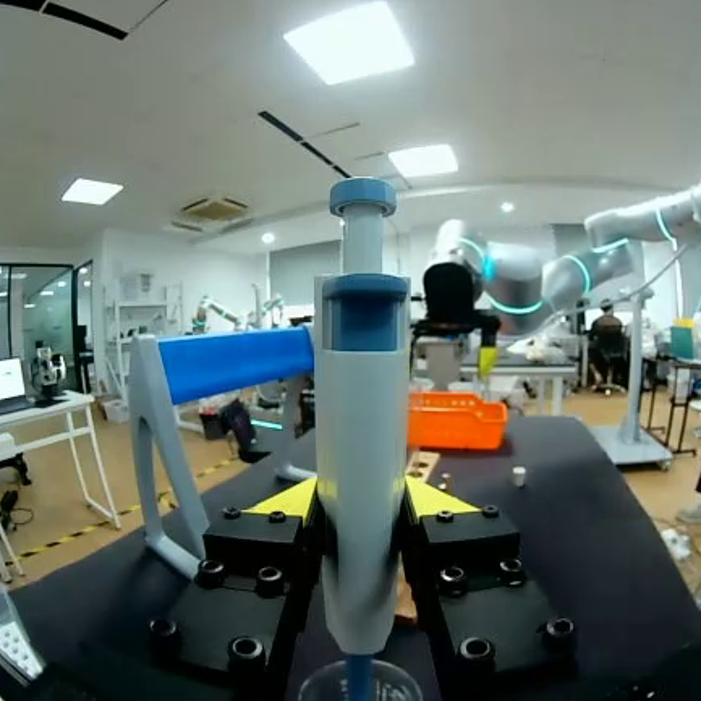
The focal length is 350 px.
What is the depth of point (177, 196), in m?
3.285
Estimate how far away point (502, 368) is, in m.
1.824
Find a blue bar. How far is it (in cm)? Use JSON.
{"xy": [214, 363], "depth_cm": 35.5}
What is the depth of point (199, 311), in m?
2.820
